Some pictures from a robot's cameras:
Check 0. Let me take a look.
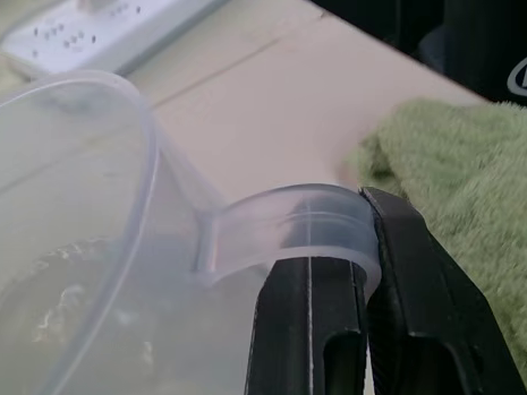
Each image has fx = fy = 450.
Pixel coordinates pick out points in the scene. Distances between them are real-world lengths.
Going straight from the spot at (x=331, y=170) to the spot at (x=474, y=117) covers 8 centimetres.
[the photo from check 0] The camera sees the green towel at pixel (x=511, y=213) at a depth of 15 centimetres.
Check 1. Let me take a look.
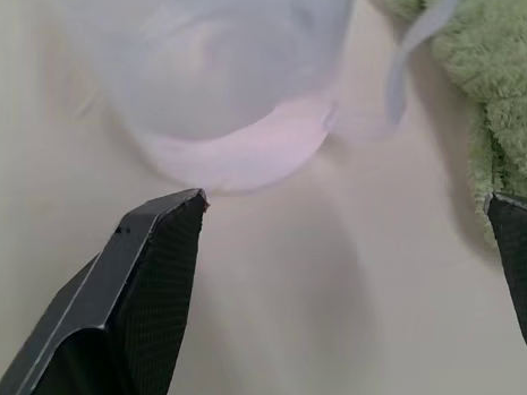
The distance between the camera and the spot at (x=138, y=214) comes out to 8 centimetres.
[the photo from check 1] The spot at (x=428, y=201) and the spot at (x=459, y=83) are 5 centimetres apart.
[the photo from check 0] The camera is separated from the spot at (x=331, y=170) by 24 centimetres.
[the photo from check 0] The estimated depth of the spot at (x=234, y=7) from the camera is 37 centimetres.
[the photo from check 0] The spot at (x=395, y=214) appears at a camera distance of 8 centimetres.
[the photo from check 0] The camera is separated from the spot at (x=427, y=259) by 7 centimetres.
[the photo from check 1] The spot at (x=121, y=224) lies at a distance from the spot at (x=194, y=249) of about 2 centimetres.
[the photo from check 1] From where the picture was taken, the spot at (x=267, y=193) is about 17 centimetres away.
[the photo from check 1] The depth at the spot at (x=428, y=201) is 17 centimetres.
